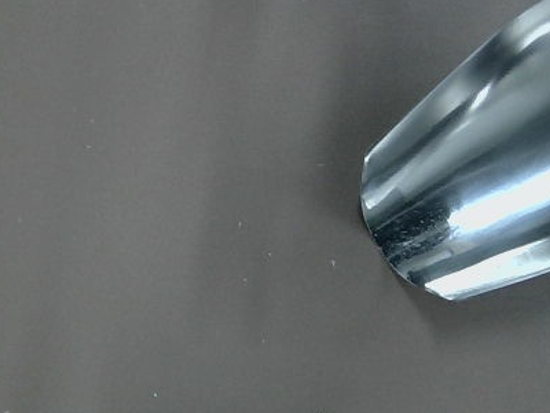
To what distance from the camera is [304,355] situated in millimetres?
268

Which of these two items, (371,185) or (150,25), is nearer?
(371,185)

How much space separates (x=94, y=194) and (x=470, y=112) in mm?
167

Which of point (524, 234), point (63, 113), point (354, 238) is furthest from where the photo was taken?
point (63, 113)

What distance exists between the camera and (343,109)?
0.28 metres

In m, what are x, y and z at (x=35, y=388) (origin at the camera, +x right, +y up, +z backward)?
(-0.103, -0.078, -0.277)

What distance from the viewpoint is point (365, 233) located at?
273mm

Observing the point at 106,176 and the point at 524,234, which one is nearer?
the point at 524,234

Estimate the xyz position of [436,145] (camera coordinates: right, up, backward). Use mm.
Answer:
(67, 25, -261)

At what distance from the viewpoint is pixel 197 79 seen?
0.949 ft

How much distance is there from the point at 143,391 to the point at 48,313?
54 millimetres

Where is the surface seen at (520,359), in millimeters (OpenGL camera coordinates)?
(101, -63, -259)

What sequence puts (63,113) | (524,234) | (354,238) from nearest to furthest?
(524,234) → (354,238) → (63,113)

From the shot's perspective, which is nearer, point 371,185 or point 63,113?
point 371,185

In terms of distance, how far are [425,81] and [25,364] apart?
21.4 cm

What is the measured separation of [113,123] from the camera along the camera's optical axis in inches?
11.42

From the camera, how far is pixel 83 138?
0.953 feet

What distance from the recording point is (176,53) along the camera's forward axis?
0.958ft

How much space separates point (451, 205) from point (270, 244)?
0.08 m

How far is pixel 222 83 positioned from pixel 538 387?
0.19 metres

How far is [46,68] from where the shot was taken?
29.7 centimetres

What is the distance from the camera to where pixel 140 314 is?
277 millimetres

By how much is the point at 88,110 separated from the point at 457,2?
17.4 cm
